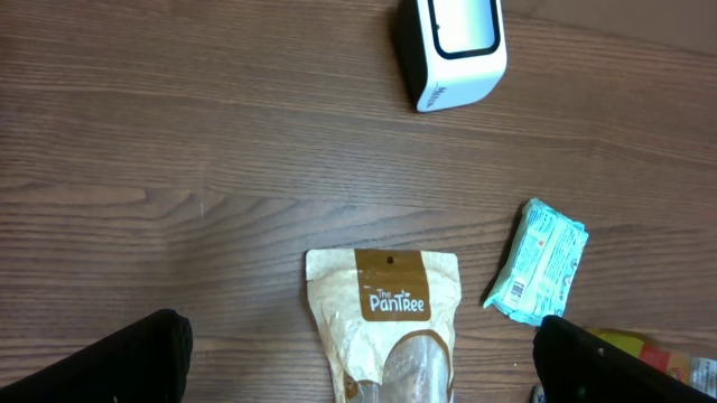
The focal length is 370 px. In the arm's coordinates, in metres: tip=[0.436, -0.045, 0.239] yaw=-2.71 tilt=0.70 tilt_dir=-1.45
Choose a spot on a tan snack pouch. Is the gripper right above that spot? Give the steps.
Tan snack pouch: at (384, 292)
Where the gripper would land: (290, 293)
Error right in the picture ~ 0.079 m
Error up in the picture ~ 0.001 m
Picture right, in the arm's axes = (cos(yaw), sin(yaw)) = (cos(-2.71), sin(-2.71)) = (-0.908, -0.418)
Picture up, in the arm's axes = (-sin(yaw), cos(yaw)) = (0.418, -0.908)
Move = error right * picture right + error up * picture up = 0.079 * (-0.908, -0.418) + 0.001 * (0.418, -0.908) = (-0.071, -0.034) m
New position = tip + move = (0.436, -0.045) + (-0.071, -0.034) = (0.365, -0.079) m
Distance to move = sqrt((-0.071)**2 + (-0.034)**2) = 0.079 m
Lined up (within 0.02 m)? 0.079 >= 0.02, so no
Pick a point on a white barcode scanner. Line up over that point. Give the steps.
White barcode scanner: at (449, 38)
Where the gripper would land: (290, 293)
Error right in the picture ~ 0.128 m
Error up in the picture ~ 0.228 m
Picture right, in the arm's axes = (cos(yaw), sin(yaw)) = (cos(-2.71), sin(-2.71)) = (-0.908, -0.418)
Picture up, in the arm's axes = (-sin(yaw), cos(yaw)) = (0.418, -0.908)
Move = error right * picture right + error up * picture up = 0.128 * (-0.908, -0.418) + 0.228 * (0.418, -0.908) = (-0.021, -0.261) m
New position = tip + move = (0.436, -0.045) + (-0.021, -0.261) = (0.415, -0.306) m
Distance to move = sqrt((-0.021)**2 + (-0.261)**2) = 0.262 m
Lined up already (within 0.02 m)? 0.262 >= 0.02, so no
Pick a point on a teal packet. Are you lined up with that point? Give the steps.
Teal packet: at (531, 289)
Where the gripper would land: (290, 293)
Error right in the picture ~ 0.233 m
Error up in the picture ~ 0.003 m
Picture right, in the arm's axes = (cos(yaw), sin(yaw)) = (cos(-2.71), sin(-2.71)) = (-0.908, -0.418)
Picture up, in the arm's axes = (-sin(yaw), cos(yaw)) = (0.418, -0.908)
Move = error right * picture right + error up * picture up = 0.233 * (-0.908, -0.418) + 0.003 * (0.418, -0.908) = (-0.210, -0.100) m
New position = tip + move = (0.436, -0.045) + (-0.210, -0.100) = (0.226, -0.145) m
Distance to move = sqrt((-0.210)**2 + (-0.100)**2) = 0.233 m
Lined up (within 0.02 m)? 0.233 >= 0.02, so no
